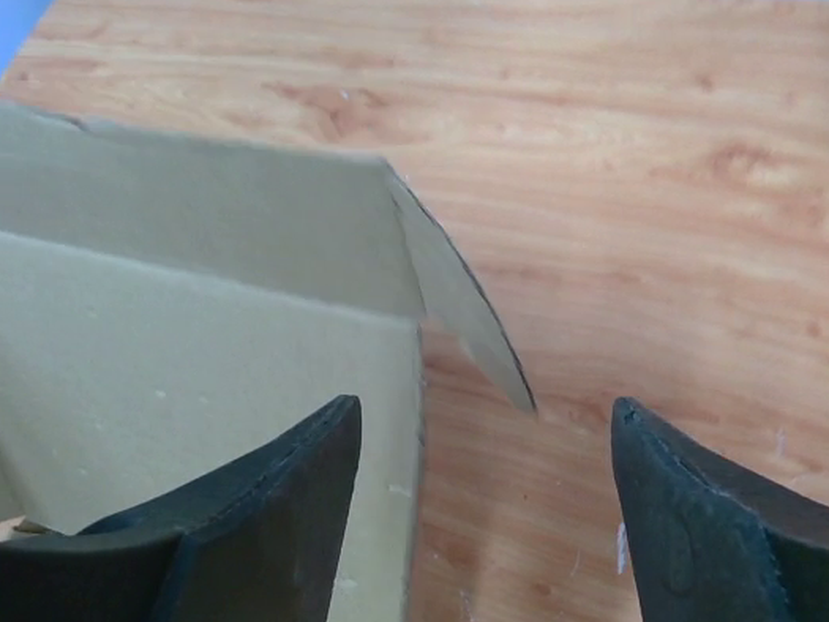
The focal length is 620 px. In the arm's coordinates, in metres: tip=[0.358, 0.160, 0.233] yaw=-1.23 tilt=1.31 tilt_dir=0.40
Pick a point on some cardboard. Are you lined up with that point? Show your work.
Cardboard: pixel (195, 289)
Spot straight below the gripper: (559, 524)
Gap right in the image ≈ -0.106 m
Gap up in the image ≈ 0.059 m
Image right, in the arm's axes = (cos(yaw), sin(yaw)) = (cos(-1.23), sin(-1.23)) = (0.334, -0.942)
Image up, in the arm's axes = (-sin(yaw), cos(yaw)) = (0.942, 0.334)
Move = gap right · image right + gap up · image up = -0.106 · (0.334, -0.942) + 0.059 · (0.942, 0.334) = (0.020, 0.120) m
New position = tip + move = (0.358, 0.160) + (0.020, 0.120) = (0.378, 0.280) m
Distance to move = √(0.020² + 0.120²) = 0.122 m
Lined up (within 0.02 m)? 0.122 ≥ 0.02, so no
